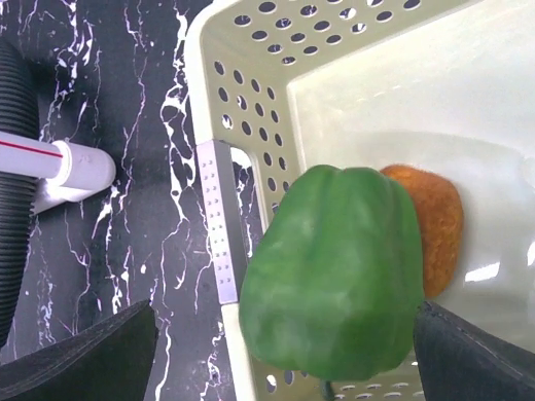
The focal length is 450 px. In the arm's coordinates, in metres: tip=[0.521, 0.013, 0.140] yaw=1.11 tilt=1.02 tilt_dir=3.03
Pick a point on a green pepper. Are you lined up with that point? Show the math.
Green pepper: pixel (336, 274)
Where the gripper would land if lowered straight down: (311, 304)
Offset right in the picture ≈ 0.009 m
Offset up in the picture ≈ 0.011 m
Picture right, in the arm's axes = (cos(yaw), sin(yaw)) = (cos(1.11), sin(1.11)) = (0.445, 0.896)
Picture up, in the arm's axes = (-sin(yaw), cos(yaw)) = (-0.896, 0.445)
Move = offset right × picture right + offset up × picture up = 0.009 × (0.445, 0.896) + 0.011 × (-0.896, 0.445) = (-0.006, 0.013) m
New position = tip + move = (0.521, 0.013) + (-0.006, 0.013) = (0.515, 0.026) m
Distance to move = √((-0.006)² + 0.013²) = 0.014 m
Lined up (within 0.02 m)? 0.014 < 0.02, so yes
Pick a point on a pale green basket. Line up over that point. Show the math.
Pale green basket: pixel (491, 82)
Where the gripper would land if lowered straight down: (311, 304)
Offset right in the picture ≈ 0.058 m
Offset up in the picture ≈ 0.109 m
Picture right, in the arm's axes = (cos(yaw), sin(yaw)) = (cos(1.11), sin(1.11)) = (0.445, 0.896)
Picture up, in the arm's axes = (-sin(yaw), cos(yaw)) = (-0.896, 0.445)
Move = offset right × picture right + offset up × picture up = 0.058 × (0.445, 0.896) + 0.109 × (-0.896, 0.445) = (-0.072, 0.100) m
New position = tip + move = (0.521, 0.013) + (-0.072, 0.100) = (0.449, 0.113) m
Distance to move = √((-0.072)² + 0.100²) = 0.123 m
Lined up before moving (within 0.02 m)? 0.123 ≥ 0.02, so no
